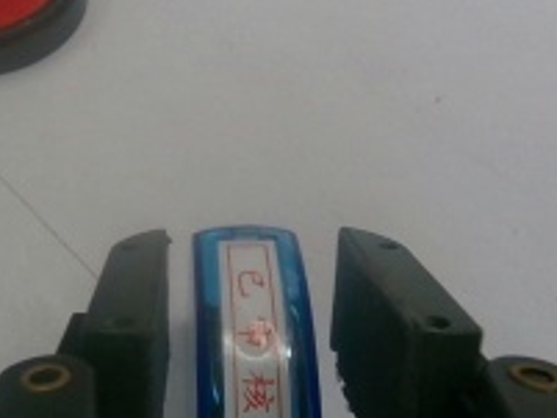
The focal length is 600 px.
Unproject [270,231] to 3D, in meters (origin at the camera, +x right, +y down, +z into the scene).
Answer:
(-0.002, 0.004, 0.109)

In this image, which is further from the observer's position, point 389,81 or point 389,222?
point 389,81

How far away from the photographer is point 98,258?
0.160 meters

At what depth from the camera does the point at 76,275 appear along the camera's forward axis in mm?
156

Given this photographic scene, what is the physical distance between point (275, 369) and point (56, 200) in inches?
3.98

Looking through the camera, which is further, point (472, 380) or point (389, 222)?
point (389, 222)

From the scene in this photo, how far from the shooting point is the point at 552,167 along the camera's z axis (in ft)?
0.639

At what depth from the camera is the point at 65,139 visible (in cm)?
17.9

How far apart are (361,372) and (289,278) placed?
0.066ft

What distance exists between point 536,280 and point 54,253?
0.132 metres

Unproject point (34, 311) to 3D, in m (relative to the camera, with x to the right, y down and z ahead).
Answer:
(-0.064, 0.027, 0.150)

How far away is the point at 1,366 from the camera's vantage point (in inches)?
5.57

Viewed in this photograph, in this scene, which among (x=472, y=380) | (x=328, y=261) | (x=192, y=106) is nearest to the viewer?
(x=472, y=380)

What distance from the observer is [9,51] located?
18.2cm

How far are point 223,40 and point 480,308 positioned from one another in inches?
4.63

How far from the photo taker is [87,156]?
176 millimetres

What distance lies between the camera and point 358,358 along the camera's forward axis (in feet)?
0.304

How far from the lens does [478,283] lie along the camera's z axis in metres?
0.171

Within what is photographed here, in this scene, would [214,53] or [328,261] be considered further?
[214,53]

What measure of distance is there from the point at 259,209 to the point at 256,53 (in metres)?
0.060

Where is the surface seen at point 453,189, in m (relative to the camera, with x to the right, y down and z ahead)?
(0.050, -0.005, 0.186)

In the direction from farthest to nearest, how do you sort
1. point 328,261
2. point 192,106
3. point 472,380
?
point 192,106 > point 328,261 > point 472,380

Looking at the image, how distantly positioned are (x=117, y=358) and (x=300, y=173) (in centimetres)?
11.7
